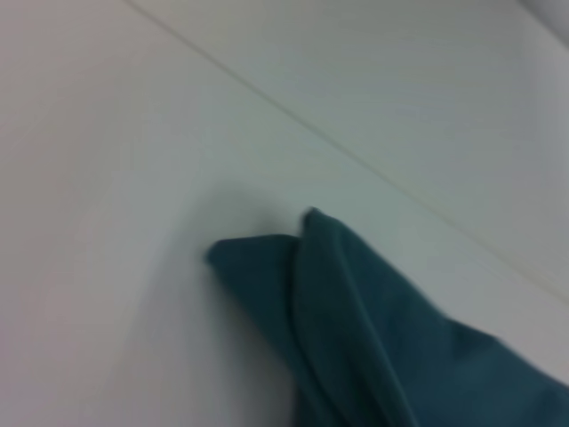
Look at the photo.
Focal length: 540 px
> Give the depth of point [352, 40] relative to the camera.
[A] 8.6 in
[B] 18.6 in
[B]
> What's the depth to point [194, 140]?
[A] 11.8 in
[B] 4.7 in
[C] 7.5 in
[A]
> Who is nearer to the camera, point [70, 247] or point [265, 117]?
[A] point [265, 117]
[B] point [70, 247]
[B]
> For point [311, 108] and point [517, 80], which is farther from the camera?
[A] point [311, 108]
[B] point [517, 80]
[B]
